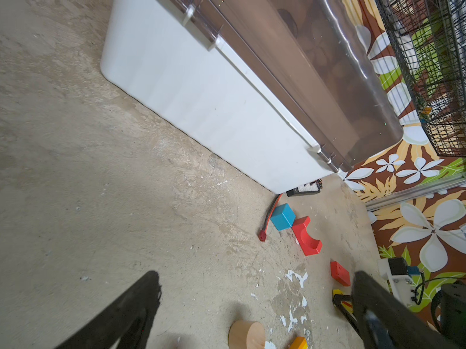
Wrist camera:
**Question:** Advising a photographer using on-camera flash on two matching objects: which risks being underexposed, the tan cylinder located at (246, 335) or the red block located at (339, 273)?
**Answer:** The red block

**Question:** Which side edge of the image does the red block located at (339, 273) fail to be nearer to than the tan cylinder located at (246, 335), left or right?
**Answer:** Left

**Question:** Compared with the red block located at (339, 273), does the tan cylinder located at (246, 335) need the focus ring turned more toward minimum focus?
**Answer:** Yes

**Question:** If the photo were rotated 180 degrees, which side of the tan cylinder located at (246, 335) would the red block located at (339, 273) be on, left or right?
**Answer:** Left

